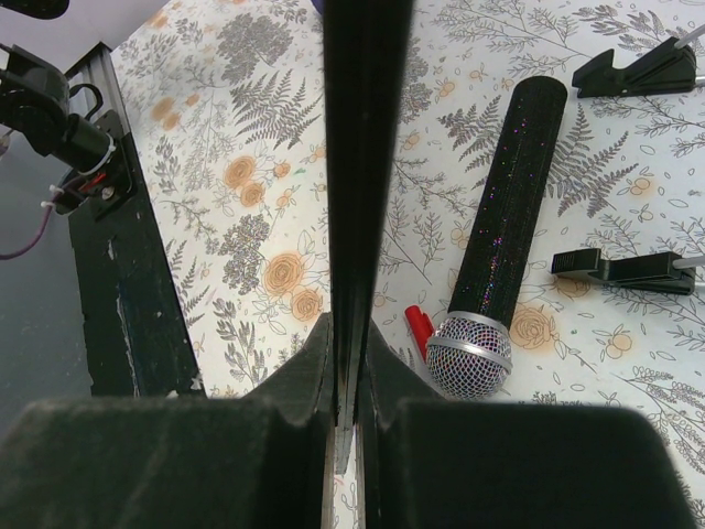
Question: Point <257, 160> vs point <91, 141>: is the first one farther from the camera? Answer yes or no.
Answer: No.

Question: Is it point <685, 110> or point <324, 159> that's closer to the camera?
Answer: Point <685, 110>.

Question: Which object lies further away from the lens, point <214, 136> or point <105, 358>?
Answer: Point <214, 136>.

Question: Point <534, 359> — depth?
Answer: 26.8 centimetres.

